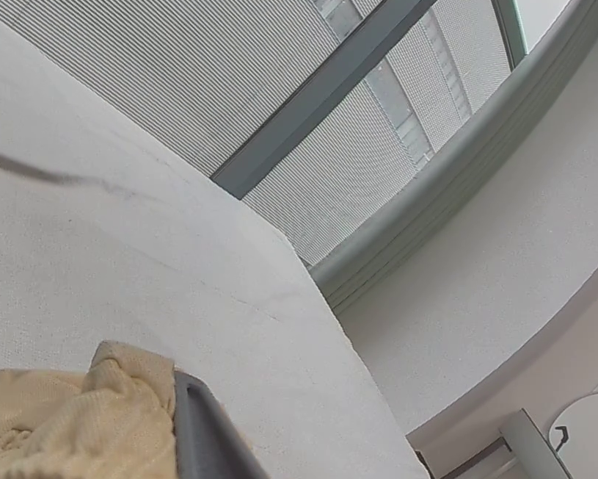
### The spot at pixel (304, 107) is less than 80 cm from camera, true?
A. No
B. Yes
A

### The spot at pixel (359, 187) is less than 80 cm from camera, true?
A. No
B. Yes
A

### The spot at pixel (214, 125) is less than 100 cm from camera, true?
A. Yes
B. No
B

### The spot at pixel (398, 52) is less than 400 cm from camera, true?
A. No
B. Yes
B

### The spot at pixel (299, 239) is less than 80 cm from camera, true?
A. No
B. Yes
A

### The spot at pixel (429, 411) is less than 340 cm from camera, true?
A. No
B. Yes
B

